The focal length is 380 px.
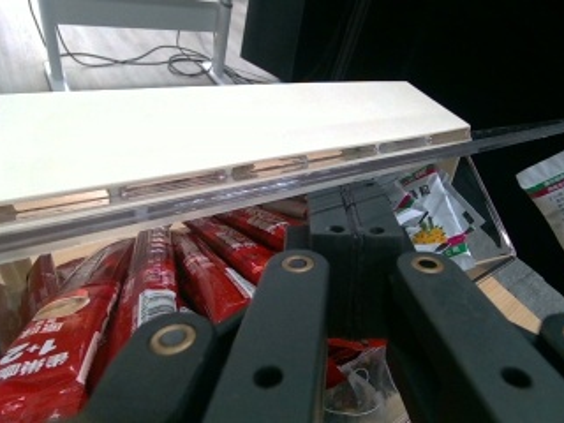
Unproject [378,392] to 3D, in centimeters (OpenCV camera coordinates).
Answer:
(7.4, 13.9, 28.9)

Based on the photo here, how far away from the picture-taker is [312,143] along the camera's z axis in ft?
0.615

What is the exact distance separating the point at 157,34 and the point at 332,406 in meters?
2.556

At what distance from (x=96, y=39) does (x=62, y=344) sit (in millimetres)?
2429

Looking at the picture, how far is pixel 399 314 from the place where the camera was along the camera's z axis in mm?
78

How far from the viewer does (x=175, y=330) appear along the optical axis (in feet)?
0.207

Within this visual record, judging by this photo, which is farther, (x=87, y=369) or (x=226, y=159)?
(x=226, y=159)

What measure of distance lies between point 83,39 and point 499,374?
2.494m

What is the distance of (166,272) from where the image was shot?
0.149 meters

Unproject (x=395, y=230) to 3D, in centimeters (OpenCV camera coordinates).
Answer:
(2.7, 0.4, 9.0)

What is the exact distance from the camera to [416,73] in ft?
4.008

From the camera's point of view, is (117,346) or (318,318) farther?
(117,346)

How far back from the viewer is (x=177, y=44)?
2.298m

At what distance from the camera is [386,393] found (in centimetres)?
29.4

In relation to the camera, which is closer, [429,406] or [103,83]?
[429,406]

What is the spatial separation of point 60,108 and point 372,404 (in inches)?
10.58

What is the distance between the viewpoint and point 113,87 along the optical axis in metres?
1.845
